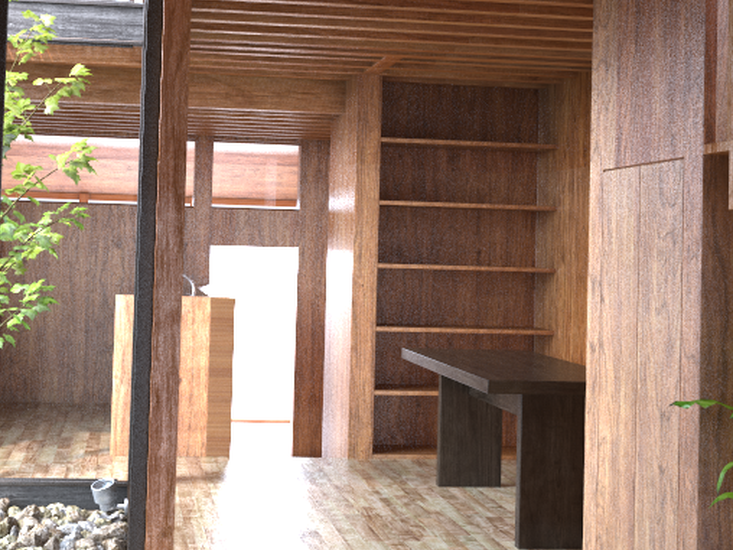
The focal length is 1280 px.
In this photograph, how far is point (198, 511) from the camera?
19.6 feet

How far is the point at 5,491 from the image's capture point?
257 inches

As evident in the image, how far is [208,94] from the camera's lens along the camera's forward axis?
7914mm

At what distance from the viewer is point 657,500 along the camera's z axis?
4339mm

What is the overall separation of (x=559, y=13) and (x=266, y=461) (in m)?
3.22

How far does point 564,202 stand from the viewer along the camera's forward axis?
7.75 meters

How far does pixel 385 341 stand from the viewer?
8.11 m

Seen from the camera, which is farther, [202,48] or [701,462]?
[202,48]

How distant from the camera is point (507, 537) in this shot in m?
5.71

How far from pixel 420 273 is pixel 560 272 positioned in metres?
0.89

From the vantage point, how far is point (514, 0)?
5.32m

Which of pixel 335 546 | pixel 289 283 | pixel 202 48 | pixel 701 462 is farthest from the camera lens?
pixel 289 283

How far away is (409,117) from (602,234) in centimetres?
341

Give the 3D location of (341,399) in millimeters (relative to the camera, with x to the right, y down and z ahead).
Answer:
(-159, 760, 7939)

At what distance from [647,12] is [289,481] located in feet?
11.2

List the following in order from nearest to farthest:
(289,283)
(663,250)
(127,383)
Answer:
(663,250) < (127,383) < (289,283)

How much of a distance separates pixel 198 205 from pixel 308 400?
5.79ft

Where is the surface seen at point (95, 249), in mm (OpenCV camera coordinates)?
(-2100, -201, 9838)

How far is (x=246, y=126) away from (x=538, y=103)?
7.39ft

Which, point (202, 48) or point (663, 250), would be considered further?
point (202, 48)

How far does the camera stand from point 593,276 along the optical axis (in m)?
4.94

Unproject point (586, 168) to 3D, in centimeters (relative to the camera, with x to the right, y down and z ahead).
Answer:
(126, -62, 740)

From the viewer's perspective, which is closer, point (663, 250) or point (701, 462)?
point (701, 462)
